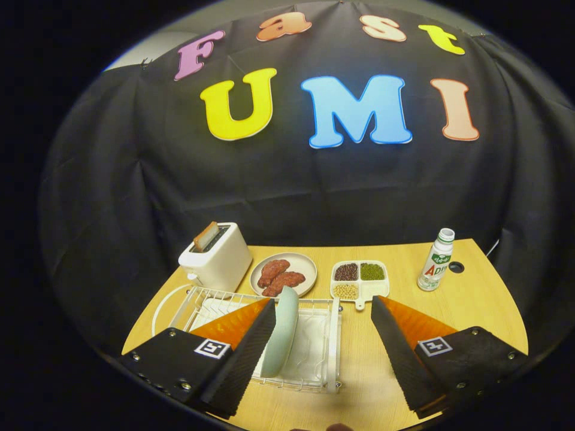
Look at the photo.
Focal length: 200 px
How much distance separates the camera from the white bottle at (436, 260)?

around 32.7 cm

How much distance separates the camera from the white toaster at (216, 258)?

around 48.4 cm

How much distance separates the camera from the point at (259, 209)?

around 75.8 cm

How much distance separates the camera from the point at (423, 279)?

around 37.7 cm

